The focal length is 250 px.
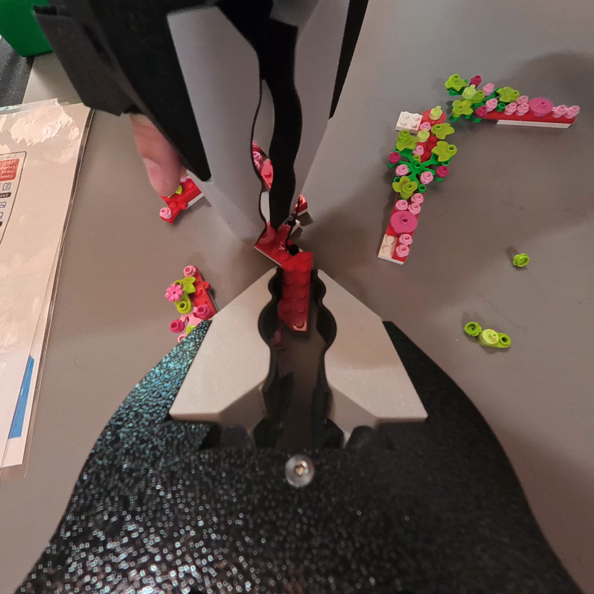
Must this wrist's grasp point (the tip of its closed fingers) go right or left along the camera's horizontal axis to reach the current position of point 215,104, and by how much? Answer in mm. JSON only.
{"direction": "left", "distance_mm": 24}

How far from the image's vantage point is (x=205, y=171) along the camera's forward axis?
0.084 metres

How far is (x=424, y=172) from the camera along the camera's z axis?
0.161 m

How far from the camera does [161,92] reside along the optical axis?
62mm

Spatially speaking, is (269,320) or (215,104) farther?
(269,320)

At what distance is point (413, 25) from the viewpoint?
0.237 meters

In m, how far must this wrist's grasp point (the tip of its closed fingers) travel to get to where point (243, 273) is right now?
0.037

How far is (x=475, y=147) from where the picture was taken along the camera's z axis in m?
0.184

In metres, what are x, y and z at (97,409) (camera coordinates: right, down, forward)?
(-0.111, 0.063, 0.139)

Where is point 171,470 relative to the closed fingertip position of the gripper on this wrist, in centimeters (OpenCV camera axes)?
(-2.5, 5.0, -10.3)

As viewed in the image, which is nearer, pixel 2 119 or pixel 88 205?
pixel 88 205

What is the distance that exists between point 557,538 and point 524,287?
120 millimetres

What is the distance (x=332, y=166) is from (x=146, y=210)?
141 mm

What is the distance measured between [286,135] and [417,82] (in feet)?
0.607

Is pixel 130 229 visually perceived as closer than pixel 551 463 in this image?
No

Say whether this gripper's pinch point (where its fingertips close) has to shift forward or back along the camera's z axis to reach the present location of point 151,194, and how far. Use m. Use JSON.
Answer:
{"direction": "forward", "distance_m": 0.036}

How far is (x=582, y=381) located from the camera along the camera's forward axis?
0.129 m

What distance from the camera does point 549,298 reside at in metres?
0.144

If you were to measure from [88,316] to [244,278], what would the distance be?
0.333 ft

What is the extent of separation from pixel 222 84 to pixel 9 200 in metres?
0.236

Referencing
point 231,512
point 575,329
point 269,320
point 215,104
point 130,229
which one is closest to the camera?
point 231,512

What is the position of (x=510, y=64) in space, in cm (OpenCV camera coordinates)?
(18.1, -19.7, 21.1)

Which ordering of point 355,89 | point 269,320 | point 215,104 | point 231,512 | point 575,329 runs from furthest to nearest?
point 355,89 → point 575,329 → point 269,320 → point 215,104 → point 231,512

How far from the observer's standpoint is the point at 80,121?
0.711 ft

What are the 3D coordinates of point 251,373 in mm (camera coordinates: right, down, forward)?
(-14, 23, 74)

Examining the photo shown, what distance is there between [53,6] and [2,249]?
194 mm

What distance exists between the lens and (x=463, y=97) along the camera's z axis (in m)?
0.183
